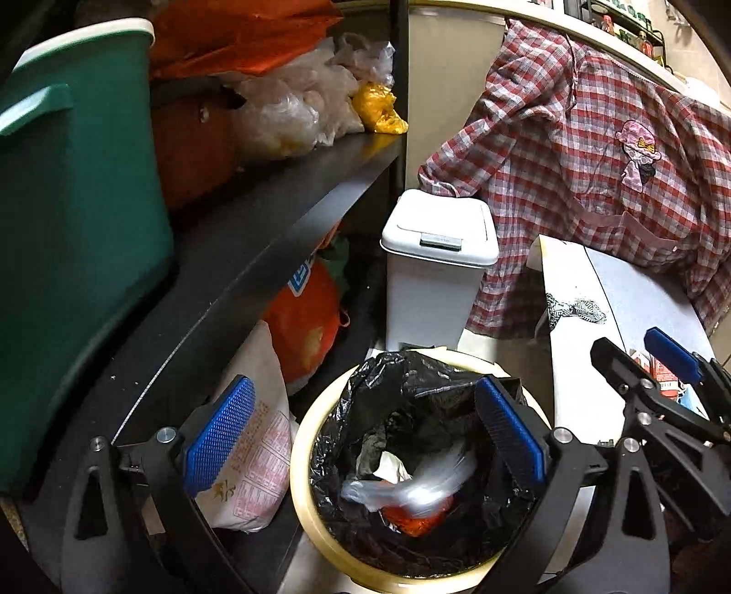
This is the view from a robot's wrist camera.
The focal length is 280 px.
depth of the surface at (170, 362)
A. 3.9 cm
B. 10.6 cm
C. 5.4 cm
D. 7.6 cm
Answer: B
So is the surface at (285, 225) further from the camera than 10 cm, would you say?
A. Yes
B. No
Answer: A
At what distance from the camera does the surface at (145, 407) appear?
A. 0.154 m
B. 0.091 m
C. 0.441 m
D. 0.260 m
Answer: B
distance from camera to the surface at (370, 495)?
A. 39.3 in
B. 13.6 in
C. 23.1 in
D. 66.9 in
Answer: B
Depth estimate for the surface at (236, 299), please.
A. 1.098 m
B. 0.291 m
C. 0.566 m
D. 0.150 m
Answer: D
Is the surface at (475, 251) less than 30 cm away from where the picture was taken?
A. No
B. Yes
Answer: A
